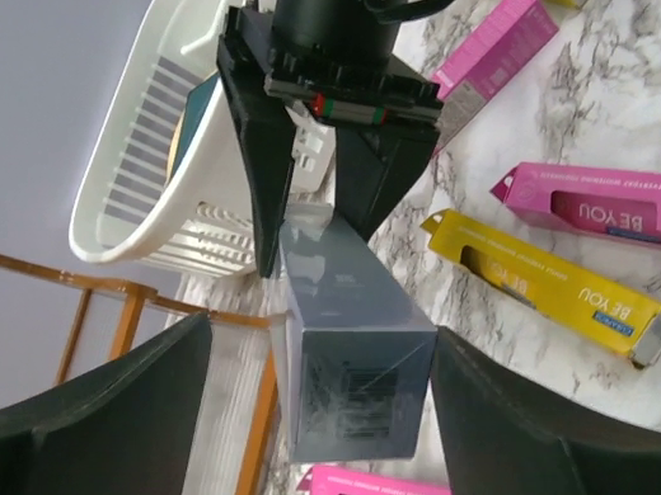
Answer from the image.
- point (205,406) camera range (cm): 57.4
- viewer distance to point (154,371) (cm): 11.8
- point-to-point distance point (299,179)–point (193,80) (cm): 31.6
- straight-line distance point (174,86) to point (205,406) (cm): 44.5
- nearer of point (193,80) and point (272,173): point (272,173)
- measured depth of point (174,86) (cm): 71.9
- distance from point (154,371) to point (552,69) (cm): 38.3
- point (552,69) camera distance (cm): 38.8
